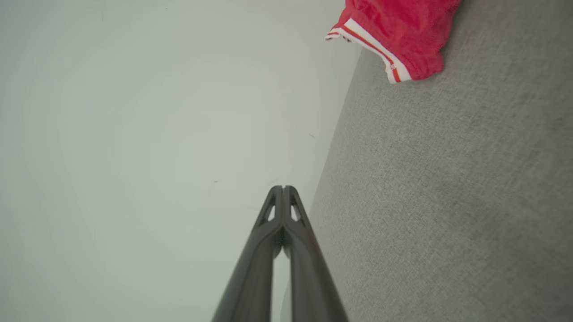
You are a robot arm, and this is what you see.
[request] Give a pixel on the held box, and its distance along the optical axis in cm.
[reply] I don't see the held box anywhere in the frame.
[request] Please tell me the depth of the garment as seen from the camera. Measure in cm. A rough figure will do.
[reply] approximately 13 centimetres
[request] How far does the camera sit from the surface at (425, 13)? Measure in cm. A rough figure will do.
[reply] approximately 12 centimetres
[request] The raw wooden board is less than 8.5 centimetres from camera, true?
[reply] I'd need a view that shows the raw wooden board, and this one doesn't.
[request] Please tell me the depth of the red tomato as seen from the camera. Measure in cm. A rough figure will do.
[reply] This image doesn't seem to have a red tomato in it.
